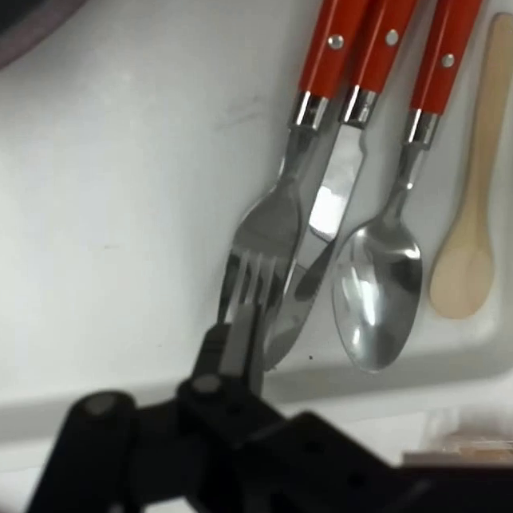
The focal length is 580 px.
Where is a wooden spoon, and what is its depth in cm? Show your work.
Pixel: (471, 234)
Edges: (454, 318), (510, 14)
Size in the image = √((510 - 454)² + (318 - 14)²) = 309 px
Real size ≈ 12.5 cm
Distance = focal length × real size / size in the image = 580 × 12.5 / 309 = 23.5 cm
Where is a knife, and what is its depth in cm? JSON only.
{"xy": [331, 189], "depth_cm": 23.2}
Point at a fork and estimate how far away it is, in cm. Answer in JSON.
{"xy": [270, 222], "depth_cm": 23.2}
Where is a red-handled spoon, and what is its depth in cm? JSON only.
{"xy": [380, 289], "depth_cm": 24.3}
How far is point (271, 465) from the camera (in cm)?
9.0
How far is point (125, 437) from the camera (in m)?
0.098
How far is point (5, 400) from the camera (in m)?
0.244
